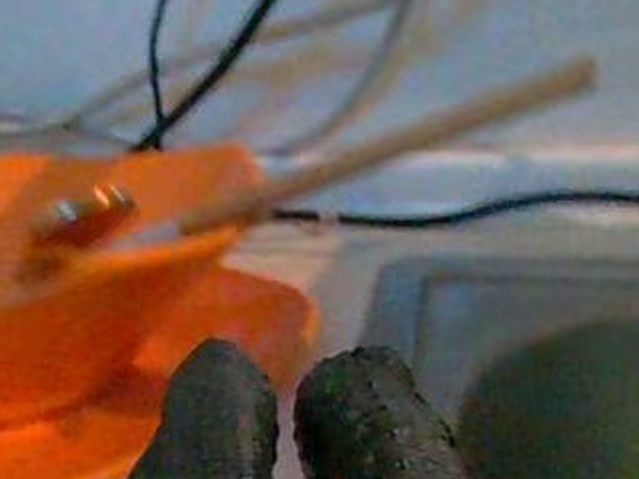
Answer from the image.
1. Does the spot at pixel (271, 335) sit beyond the 0.5 metres mark from the camera?
no
2. What's the length of the vector from the spot at pixel (107, 13) to the spot at pixel (367, 3)? In meters, please. Digits only.
0.133
3. From where this photo was taken, how far away is the spot at pixel (367, 3)? In meters, please. Digits only.
0.380
4. I'm trying to tell which is farther from the camera, the spot at pixel (511, 391) or the spot at pixel (107, 13).
spot at pixel (107, 13)
5. Tell me the distance from the viewpoint to the spot at pixel (473, 385). In meters, please. Digits only.
0.264
6. Distance, the spot at pixel (125, 437) to the spot at pixel (511, 391)? In meters, please. Digits only.
0.135
7. How far does the spot at pixel (387, 291) lie from the point of view of this shot? In meters, please. Digits only.
0.331
